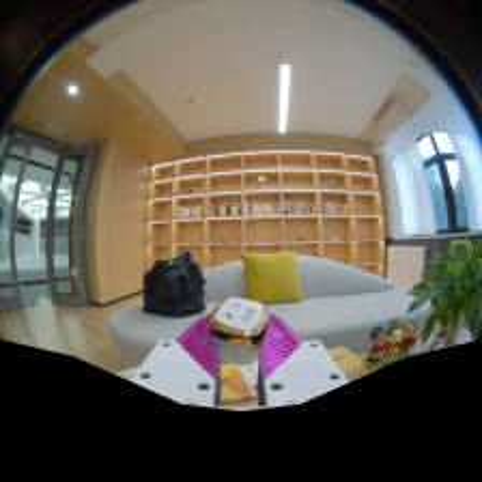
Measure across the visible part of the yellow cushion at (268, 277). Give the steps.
Real size ≈ 36.2 cm
Endpoints: (246, 277), (298, 277)
Size in pixels = 298 - 246 = 52 px
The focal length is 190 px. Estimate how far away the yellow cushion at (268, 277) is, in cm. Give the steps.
Distance = focal length * real size / size in pixels = 190 * 36.2 / 52 = 132.3 cm
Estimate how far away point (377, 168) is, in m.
2.372
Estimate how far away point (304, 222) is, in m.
2.734
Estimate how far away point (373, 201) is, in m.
2.545
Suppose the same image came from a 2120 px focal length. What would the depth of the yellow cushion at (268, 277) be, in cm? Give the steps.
Distance = focal length * real size / size in pixels = 2120 * 36.2 / 52 = 1475.8 cm
